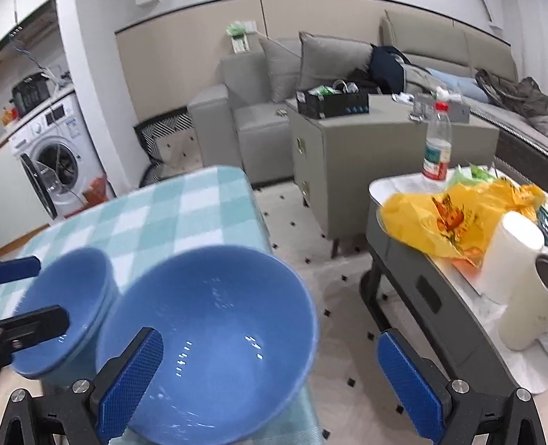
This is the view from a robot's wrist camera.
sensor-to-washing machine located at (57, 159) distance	115.7 centimetres
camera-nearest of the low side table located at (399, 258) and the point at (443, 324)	the point at (443, 324)
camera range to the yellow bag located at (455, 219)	43.3 centimetres
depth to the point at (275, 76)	145.3 centimetres
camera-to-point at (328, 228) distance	79.7 centimetres
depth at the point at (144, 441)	15.4 centimetres
